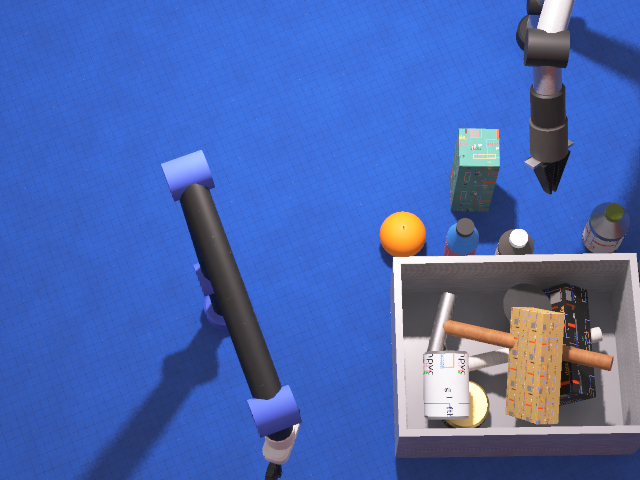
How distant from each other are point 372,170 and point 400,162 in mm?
54

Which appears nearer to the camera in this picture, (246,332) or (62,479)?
(246,332)

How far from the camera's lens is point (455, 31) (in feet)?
8.460

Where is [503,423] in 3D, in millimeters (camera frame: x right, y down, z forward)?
(312, 312, 2310)

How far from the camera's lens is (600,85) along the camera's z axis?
253.4cm

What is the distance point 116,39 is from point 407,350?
0.819 meters

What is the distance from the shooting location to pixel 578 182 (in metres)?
2.466

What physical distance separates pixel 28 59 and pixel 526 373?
1.113 meters

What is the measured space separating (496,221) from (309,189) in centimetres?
34.3

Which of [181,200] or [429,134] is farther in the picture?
[429,134]

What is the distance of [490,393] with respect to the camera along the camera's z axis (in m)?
2.329

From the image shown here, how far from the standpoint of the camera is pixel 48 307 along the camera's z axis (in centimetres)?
240.0

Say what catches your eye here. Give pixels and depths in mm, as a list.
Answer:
- bottle [461, 239]: 2285 mm

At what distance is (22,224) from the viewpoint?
8.058 ft

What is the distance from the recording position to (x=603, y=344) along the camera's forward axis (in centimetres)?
235.6

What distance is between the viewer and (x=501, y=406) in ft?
7.614

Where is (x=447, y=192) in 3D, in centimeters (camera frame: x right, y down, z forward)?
(23.1, -8.6, 246.4)
